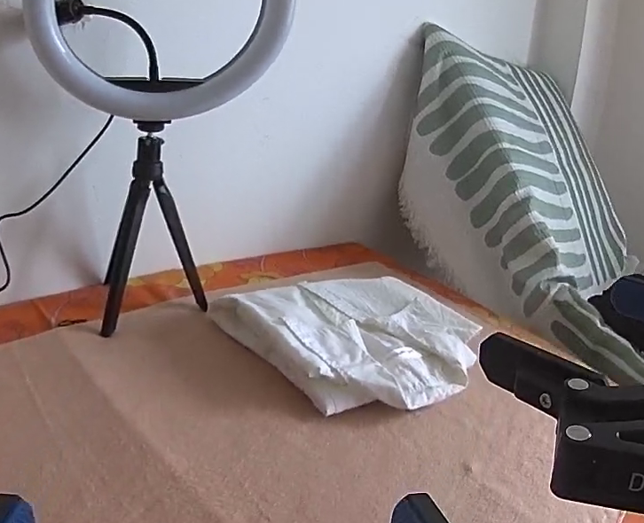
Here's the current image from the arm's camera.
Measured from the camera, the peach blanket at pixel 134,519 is 30.4 cm away.
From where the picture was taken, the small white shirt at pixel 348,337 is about 52.3 cm away.
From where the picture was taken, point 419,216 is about 91.9 cm away.
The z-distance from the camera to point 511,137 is 88.0 cm.
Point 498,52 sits 109.9 cm from the camera.
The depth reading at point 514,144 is 87.7 cm.
